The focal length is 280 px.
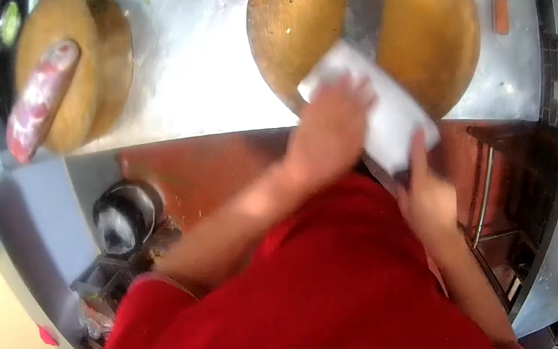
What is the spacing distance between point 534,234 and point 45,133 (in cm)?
214.2

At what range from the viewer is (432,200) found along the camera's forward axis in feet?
1.170

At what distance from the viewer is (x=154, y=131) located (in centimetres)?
56.9

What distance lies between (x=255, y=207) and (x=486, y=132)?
4.445ft

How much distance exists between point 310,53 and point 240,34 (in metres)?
0.163

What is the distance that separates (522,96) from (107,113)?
871 millimetres

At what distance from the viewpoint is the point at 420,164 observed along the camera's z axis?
14.39 inches

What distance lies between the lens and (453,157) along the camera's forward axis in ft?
4.412

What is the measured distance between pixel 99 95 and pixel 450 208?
65.0cm

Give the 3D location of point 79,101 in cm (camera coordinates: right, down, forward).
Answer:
(-41.3, -15.3, 45.8)

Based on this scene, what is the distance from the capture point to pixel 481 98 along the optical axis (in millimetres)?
416

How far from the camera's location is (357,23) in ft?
1.089

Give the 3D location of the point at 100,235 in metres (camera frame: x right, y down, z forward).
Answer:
(-1.050, 0.352, 1.376)

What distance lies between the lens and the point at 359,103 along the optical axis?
362 millimetres

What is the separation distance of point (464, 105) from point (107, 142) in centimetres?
79.7

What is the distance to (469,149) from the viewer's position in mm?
1265

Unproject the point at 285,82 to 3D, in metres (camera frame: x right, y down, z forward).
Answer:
(0.010, -0.137, 0.406)

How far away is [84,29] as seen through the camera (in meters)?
0.399
